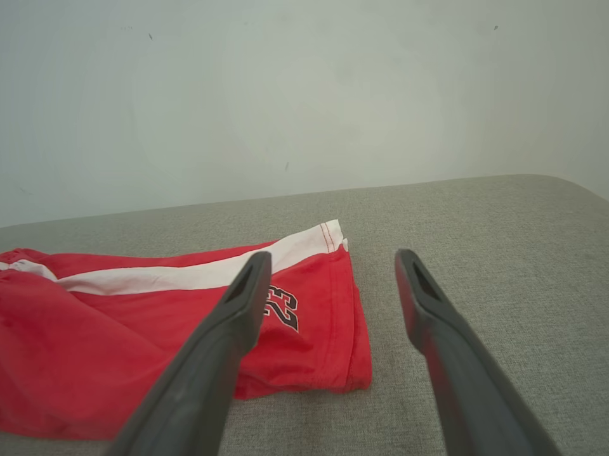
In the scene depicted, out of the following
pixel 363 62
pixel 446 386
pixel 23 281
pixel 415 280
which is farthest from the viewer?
pixel 363 62

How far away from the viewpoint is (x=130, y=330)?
207 millimetres

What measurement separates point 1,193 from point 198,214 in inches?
21.29

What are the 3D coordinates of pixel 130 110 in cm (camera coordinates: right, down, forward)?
(-29.8, -20.3, 56.8)

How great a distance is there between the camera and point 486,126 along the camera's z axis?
0.51 m

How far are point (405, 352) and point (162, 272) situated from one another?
20.2cm

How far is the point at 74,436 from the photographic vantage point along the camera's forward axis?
18.4 cm

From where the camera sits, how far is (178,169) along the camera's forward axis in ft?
2.00

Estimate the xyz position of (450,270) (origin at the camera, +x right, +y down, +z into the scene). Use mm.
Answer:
(121, 35, 246)

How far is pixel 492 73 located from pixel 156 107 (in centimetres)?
56.7

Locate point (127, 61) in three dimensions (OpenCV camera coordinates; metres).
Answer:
(-0.285, -0.271, 0.531)

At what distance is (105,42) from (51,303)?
48.2 centimetres

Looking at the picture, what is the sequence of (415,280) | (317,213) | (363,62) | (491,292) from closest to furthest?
(415,280), (491,292), (317,213), (363,62)

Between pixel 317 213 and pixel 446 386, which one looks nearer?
pixel 446 386

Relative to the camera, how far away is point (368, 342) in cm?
18.8

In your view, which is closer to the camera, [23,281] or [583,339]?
[583,339]

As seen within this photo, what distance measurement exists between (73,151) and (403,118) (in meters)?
0.61

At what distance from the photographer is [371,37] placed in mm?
471

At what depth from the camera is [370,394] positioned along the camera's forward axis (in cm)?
17.5

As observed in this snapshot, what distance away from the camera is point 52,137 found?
0.61m

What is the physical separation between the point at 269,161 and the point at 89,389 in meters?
0.46

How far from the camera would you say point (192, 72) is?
52.7cm

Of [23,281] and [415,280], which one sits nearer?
[415,280]
